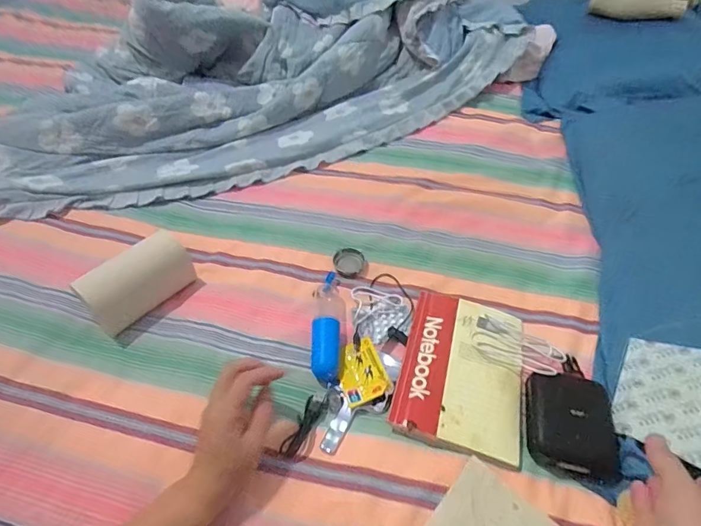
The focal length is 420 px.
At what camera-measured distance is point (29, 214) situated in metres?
0.67

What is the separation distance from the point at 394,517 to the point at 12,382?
453 mm

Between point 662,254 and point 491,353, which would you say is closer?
point 491,353

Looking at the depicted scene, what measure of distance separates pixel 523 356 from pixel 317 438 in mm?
270

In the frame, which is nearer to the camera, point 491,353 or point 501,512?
point 501,512

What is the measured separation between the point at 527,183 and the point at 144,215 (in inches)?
26.24

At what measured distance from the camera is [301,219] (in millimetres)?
675

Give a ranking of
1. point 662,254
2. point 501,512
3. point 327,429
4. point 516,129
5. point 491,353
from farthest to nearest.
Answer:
1. point 516,129
2. point 662,254
3. point 491,353
4. point 327,429
5. point 501,512

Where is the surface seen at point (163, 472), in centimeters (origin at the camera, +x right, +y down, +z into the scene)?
(-19.3, 21.6, 43.3)

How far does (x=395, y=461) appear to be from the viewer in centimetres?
43.7

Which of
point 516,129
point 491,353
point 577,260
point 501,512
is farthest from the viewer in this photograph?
point 516,129

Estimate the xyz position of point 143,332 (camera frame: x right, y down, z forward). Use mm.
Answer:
(-269, 91, 546)

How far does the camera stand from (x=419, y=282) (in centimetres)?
60.7

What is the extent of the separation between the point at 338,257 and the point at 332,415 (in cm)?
22.9

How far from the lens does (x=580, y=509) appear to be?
0.41 metres

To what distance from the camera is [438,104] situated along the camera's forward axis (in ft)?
2.92

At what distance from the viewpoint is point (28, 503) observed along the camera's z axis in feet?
1.42

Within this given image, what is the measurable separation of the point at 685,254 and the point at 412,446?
436 mm

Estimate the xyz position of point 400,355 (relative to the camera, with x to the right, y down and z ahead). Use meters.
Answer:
(0.062, 0.115, 0.520)

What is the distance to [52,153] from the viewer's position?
0.74 metres

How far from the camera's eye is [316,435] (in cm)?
45.3

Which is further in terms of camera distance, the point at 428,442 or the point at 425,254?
the point at 425,254

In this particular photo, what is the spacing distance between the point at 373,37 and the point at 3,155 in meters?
0.73
